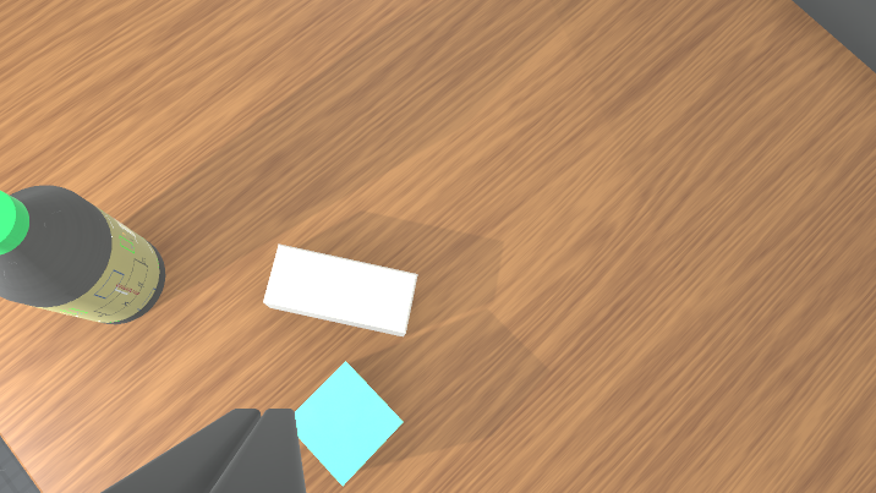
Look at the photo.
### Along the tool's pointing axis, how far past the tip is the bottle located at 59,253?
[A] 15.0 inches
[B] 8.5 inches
[B]

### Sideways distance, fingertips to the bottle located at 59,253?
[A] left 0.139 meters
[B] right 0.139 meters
[A]

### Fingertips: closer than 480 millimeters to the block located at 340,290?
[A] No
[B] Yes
[B]

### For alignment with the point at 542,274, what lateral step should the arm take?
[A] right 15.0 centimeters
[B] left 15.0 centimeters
[A]

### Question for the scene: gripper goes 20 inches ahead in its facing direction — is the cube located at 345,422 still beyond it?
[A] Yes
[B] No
[B]

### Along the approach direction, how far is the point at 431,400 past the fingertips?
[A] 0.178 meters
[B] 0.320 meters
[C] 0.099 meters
[B]

